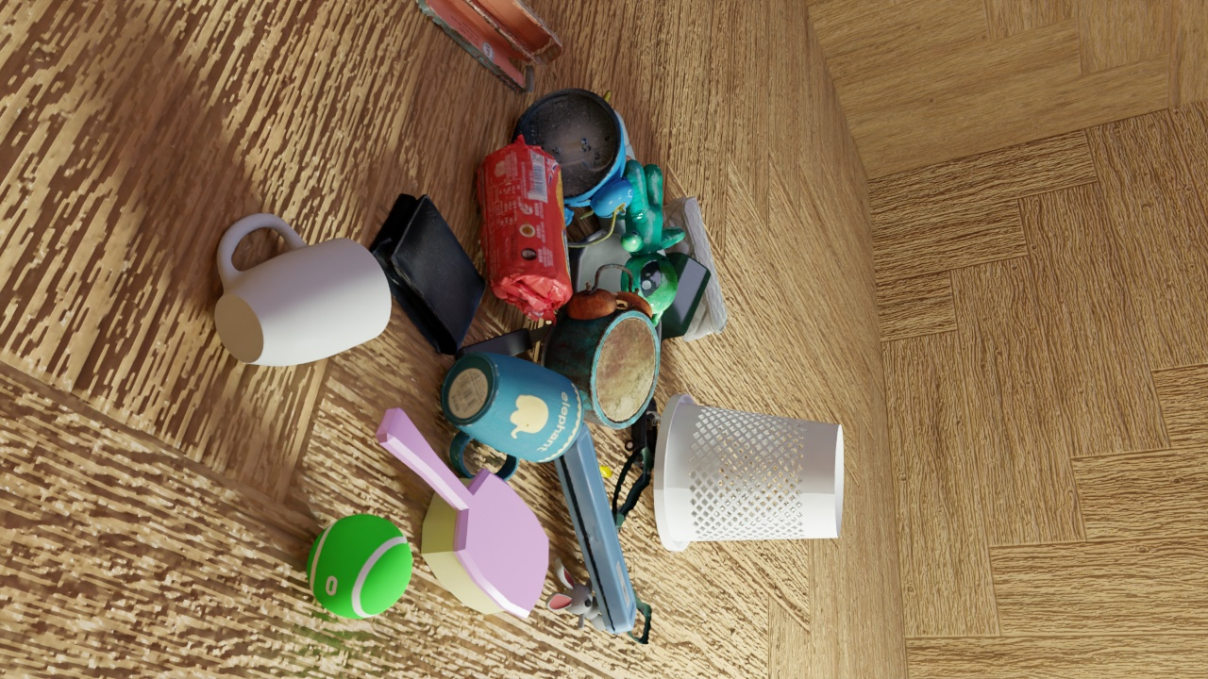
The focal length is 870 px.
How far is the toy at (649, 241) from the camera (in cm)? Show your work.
Edges: (660, 169), (652, 321)
Physical span ~ 16.8 cm
Span in the image = sqrt((660 - 652)**2 + (321 - 169)**2) = 152 px
Distance from the camera = focal length * physical span / span in the image = 870 * 16.8 / 152 = 96.2 cm
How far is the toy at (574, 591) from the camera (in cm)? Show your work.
Edges: (555, 559), (604, 630)
Physical span ~ 8.2 cm
Span in the image = sqrt((604 - 555)**2 + (630 - 559)**2) = 86 px
Distance from the camera = focal length * physical span / span in the image = 870 * 8.2 / 86 = 83.0 cm
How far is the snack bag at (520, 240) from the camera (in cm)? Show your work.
Edges: (517, 138), (535, 321)
Physical span ~ 17.0 cm
Span in the image = sqrt((535 - 517)**2 + (321 - 138)**2) = 184 px
Distance from the camera = focal length * physical span / span in the image = 870 * 17.0 / 184 = 80.4 cm
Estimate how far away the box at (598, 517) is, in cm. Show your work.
Edges: (571, 445), (623, 633)
Physical span ~ 19.2 cm
Span in the image = sqrt((623 - 571)**2 + (633 - 445)**2) = 195 px
Distance from the camera = focal length * physical span / span in the image = 870 * 19.2 / 195 = 85.7 cm
